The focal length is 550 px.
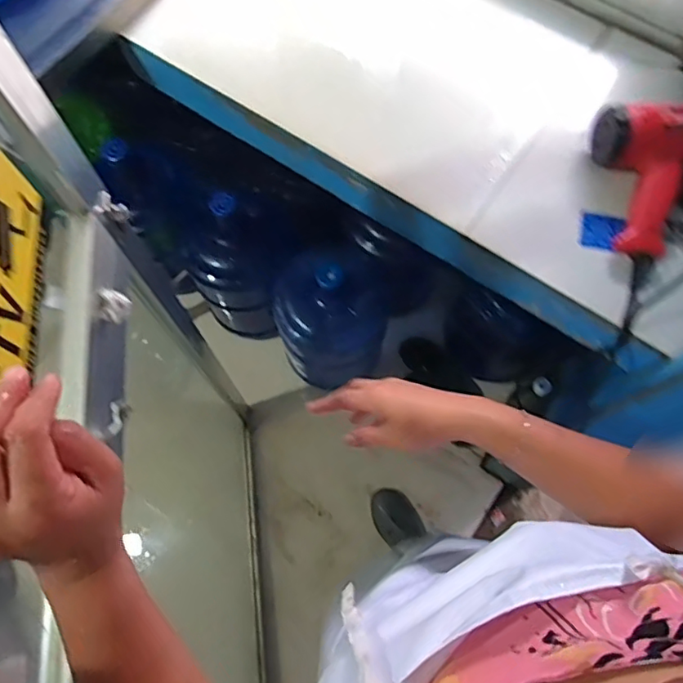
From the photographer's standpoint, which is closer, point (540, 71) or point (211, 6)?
point (540, 71)

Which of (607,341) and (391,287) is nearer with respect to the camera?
(607,341)

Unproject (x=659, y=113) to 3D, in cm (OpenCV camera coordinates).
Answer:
(37.9, -27.1, 66.0)

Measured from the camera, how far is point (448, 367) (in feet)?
4.957

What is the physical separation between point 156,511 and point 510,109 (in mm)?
1198

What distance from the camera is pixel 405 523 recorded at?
135.1 cm

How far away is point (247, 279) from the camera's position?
1236 millimetres

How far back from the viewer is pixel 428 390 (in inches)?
20.29

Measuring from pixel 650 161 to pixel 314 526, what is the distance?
1091 mm

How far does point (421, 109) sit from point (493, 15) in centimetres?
19.4

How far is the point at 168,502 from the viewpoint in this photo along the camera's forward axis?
1399 mm

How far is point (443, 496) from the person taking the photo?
4.691 feet

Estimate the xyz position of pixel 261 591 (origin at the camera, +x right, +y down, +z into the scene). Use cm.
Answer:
(-19.1, 60.0, 132.7)

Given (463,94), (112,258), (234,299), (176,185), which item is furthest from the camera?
(234,299)

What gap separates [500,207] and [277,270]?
0.651m

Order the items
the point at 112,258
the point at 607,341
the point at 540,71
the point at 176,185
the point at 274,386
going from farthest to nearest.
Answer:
the point at 274,386 → the point at 176,185 → the point at 540,71 → the point at 607,341 → the point at 112,258

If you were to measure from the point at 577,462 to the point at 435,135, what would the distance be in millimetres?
754

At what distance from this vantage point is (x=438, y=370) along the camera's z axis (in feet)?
4.973

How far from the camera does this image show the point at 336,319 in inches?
45.67

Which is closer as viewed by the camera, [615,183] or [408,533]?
[615,183]

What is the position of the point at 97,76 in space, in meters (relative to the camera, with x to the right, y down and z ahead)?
(-0.581, -0.632, 1.321)

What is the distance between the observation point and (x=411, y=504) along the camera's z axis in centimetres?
142.6

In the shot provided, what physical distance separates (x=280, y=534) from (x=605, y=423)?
0.872m
